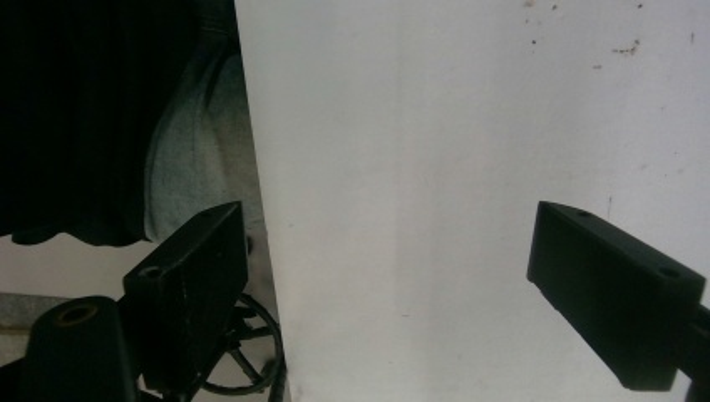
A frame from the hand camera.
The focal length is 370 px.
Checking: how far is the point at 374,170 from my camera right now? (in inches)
9.9
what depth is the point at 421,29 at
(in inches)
8.9
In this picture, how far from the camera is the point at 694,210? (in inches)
9.1
